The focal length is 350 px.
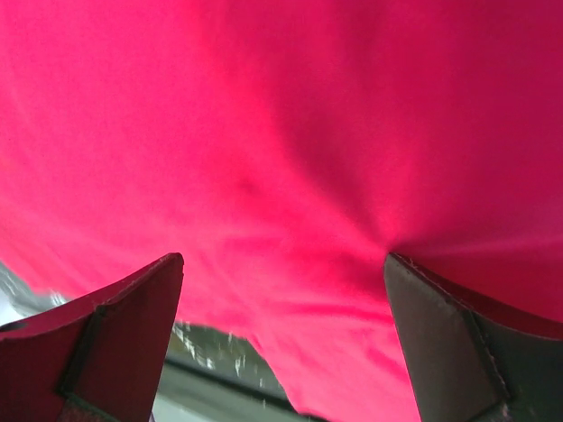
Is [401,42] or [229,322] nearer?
[401,42]

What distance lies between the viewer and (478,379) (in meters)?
0.077

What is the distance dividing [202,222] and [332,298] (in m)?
0.081

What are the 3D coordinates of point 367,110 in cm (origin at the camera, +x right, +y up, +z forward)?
(2.8, 3.2, 11.3)

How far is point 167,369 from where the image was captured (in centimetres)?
43.4

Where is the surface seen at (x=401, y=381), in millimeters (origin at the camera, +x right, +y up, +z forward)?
(69, -97, 197)

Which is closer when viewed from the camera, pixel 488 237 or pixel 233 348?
pixel 488 237

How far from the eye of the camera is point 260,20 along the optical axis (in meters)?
0.111

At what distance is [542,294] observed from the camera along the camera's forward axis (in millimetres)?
123

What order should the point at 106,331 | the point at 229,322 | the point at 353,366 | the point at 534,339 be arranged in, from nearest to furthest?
the point at 534,339, the point at 106,331, the point at 353,366, the point at 229,322

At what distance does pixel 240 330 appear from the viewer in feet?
0.870

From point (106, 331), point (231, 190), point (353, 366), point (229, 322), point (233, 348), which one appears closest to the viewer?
point (106, 331)

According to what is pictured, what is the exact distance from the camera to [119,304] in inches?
3.70

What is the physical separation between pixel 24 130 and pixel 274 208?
18.7cm

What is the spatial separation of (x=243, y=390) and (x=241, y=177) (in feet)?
0.890

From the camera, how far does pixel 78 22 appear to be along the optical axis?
151 millimetres

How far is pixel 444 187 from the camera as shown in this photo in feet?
0.381

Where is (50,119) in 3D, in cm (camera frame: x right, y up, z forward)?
(-13.6, 5.4, 20.9)

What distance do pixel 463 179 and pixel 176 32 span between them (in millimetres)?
112

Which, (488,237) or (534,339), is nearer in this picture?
(534,339)

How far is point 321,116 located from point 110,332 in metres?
0.091

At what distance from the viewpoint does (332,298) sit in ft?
0.587

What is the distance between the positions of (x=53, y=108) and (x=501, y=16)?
217 mm
